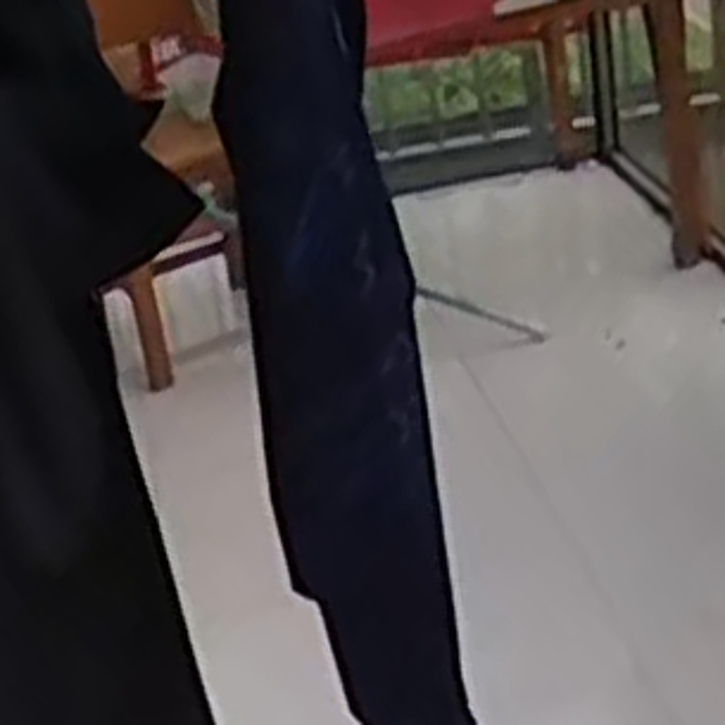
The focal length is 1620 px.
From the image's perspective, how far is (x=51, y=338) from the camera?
0.91 metres

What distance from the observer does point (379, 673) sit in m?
1.00

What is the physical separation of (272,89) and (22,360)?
0.655ft

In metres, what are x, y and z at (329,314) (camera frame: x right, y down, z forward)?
(-0.018, -0.026, 0.897)

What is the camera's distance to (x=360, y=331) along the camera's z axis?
35.32 inches

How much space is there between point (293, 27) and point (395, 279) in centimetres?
14.9

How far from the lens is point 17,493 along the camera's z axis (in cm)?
92.5

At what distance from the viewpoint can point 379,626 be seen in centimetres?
99.0

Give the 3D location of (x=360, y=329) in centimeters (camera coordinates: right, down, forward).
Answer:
(-0.1, -1.9, 89.7)

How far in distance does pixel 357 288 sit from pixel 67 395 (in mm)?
177

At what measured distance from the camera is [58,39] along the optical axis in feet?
3.61

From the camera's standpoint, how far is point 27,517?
0.94m

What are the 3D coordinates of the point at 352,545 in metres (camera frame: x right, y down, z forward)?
(-0.005, 0.110, 0.987)

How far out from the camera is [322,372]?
0.95m

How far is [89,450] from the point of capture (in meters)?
0.97

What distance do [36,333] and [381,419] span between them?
19.7 centimetres
